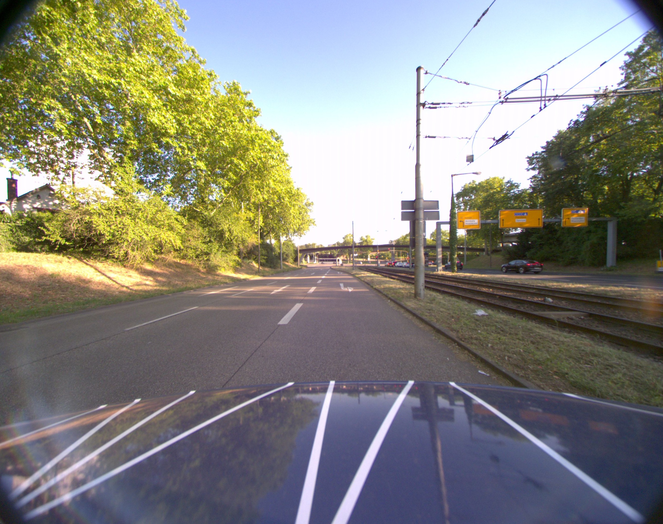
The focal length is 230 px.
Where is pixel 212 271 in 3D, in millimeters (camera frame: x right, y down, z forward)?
(-12171, 727, 23505)

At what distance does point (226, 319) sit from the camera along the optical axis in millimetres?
7227

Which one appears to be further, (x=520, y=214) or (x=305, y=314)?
(x=520, y=214)

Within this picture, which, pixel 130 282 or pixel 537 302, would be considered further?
pixel 130 282

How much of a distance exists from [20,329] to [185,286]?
962 centimetres

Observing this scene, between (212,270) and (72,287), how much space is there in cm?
1247

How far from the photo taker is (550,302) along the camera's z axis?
8.65m

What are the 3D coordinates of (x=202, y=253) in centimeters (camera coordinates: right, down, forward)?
(-1532, -135, 2740)

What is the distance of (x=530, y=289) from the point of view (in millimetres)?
11857

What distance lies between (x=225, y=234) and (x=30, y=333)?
19.2 metres

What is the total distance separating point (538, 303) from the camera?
8.60 metres

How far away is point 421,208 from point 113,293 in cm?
1516

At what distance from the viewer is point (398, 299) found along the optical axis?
8994 millimetres

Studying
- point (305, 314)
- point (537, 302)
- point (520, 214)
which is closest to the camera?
point (305, 314)

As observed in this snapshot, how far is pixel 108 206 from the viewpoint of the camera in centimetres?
1367

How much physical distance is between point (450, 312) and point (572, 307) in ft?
17.2

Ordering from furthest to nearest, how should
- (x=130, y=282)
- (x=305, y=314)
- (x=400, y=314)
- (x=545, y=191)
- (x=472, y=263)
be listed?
(x=472, y=263), (x=545, y=191), (x=130, y=282), (x=305, y=314), (x=400, y=314)

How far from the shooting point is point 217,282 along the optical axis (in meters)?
19.8

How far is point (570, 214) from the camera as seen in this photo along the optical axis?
25.3m

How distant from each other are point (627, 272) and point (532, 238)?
14.4m

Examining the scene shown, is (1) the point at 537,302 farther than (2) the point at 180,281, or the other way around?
(2) the point at 180,281

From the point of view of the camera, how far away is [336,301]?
31.7ft

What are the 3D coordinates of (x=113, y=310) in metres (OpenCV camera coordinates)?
(-8.85, 1.86, 9.40)
